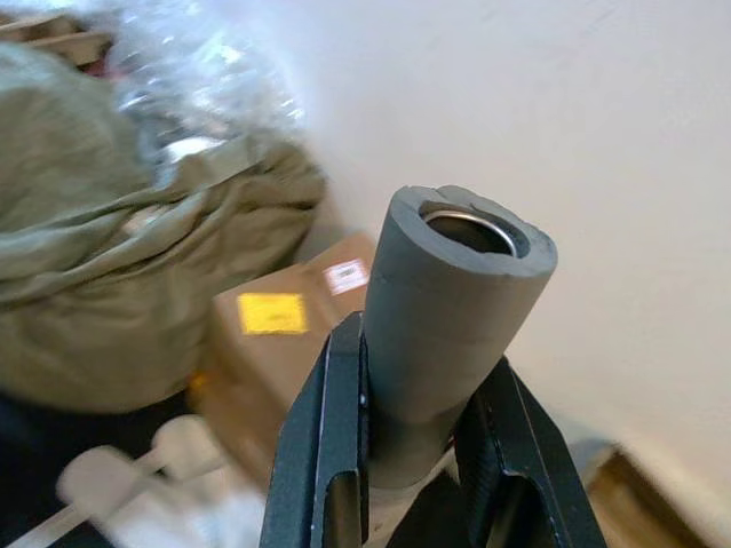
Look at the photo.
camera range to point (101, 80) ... 76 cm
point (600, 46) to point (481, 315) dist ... 55 cm
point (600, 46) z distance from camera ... 49 cm
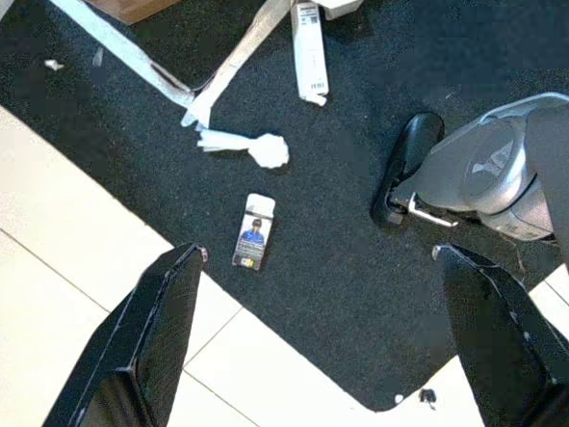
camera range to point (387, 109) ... 61 cm
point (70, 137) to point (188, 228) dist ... 24 cm
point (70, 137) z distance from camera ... 64 cm
